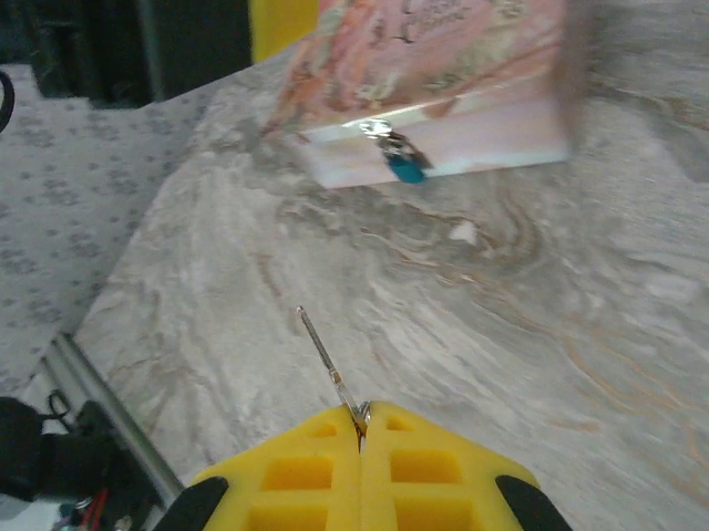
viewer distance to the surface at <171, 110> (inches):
28.2
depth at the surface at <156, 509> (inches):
15.3
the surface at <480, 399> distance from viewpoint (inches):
10.6
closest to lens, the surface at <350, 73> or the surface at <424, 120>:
surface at <424, 120>
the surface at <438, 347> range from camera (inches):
11.8
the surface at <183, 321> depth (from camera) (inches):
19.1
